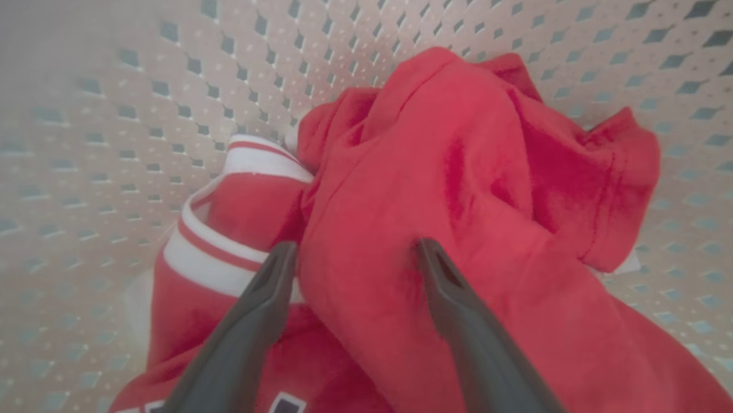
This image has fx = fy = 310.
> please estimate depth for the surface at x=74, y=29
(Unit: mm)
80
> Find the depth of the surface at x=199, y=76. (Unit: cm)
12.3
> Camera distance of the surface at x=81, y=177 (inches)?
4.5
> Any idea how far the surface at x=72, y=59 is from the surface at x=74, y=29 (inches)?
0.4
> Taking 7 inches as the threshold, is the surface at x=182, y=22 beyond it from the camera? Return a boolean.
False
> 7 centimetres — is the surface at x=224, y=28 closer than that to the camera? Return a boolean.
False
